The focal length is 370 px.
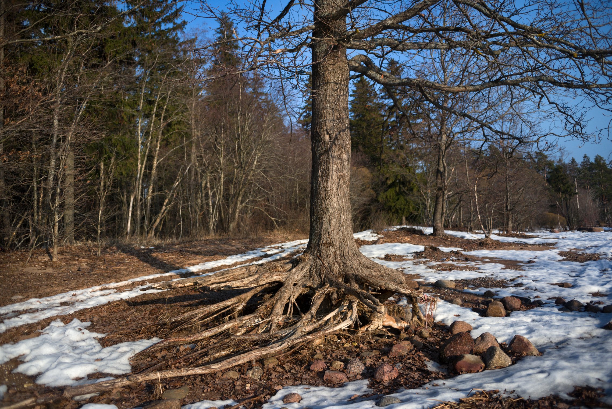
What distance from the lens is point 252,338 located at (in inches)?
162

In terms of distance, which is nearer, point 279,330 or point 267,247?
point 279,330

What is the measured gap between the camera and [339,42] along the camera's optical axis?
16.4 feet

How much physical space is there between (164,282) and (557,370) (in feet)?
14.8

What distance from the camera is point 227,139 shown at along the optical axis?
18.9 meters

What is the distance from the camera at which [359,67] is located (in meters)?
5.97

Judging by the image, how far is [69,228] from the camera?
34.6ft

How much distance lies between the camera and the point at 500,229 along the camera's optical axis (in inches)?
800

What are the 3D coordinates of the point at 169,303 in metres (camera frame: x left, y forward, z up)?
(2.30, 6.16, -1.67)

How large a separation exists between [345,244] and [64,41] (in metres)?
11.2

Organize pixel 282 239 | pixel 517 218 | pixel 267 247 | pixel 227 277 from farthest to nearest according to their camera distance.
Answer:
pixel 517 218 > pixel 282 239 > pixel 267 247 > pixel 227 277

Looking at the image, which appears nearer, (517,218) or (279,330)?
(279,330)

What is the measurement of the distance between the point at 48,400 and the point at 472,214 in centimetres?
2529

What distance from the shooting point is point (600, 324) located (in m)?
4.21

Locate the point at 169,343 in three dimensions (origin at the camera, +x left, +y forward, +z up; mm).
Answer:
(1543, 4133, -1573)

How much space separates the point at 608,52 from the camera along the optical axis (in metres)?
4.70

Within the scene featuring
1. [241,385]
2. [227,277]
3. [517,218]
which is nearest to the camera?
[241,385]

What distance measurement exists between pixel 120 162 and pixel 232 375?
533 inches

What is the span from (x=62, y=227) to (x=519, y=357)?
1170 cm

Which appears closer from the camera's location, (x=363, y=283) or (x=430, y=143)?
(x=363, y=283)

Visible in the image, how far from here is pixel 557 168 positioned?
32.4 metres

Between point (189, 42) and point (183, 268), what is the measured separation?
11952 mm

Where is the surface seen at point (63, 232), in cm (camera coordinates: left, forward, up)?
(730, 1098, -84)
